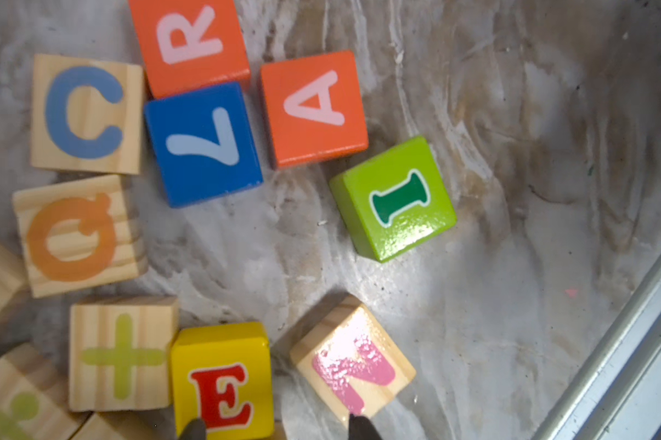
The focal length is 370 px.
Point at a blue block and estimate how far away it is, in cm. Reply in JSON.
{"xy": [198, 126], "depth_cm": 11.0}
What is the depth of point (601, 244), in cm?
14.5
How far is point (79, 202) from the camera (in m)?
0.107
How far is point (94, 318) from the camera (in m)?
0.109
